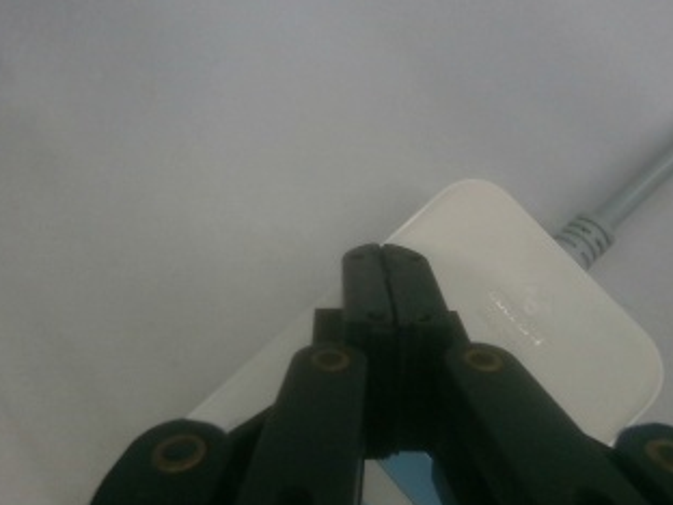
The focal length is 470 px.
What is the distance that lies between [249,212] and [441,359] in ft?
0.299

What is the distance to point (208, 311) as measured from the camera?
143 millimetres

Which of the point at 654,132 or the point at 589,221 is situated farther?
the point at 654,132

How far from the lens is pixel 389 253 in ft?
0.344

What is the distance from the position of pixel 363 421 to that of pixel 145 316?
0.336ft

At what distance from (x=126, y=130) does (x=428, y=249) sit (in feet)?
0.345

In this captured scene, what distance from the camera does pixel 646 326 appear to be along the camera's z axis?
0.140 m

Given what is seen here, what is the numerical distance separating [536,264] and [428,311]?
4.9 cm

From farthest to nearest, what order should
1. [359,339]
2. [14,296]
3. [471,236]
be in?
1. [14,296]
2. [471,236]
3. [359,339]

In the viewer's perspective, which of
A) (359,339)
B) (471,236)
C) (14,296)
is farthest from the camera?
(14,296)

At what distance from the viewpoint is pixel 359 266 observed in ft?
0.304

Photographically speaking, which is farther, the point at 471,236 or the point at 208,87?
the point at 208,87

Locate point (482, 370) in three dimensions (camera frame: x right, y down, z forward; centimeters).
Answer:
(2.1, 1.7, 6.8)

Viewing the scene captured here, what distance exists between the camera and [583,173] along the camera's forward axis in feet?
0.485

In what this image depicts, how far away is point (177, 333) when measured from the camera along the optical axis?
142 mm

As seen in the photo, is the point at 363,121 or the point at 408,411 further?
the point at 363,121

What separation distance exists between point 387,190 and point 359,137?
20mm

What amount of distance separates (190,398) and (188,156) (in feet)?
0.246

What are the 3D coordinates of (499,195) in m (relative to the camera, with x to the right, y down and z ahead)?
(0.041, -0.015, 0.119)

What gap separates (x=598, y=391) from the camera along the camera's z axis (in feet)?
0.358

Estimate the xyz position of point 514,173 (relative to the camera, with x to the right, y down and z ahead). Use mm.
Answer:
(56, -25, 148)

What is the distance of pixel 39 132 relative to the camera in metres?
0.152

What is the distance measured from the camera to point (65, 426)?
13.8 cm
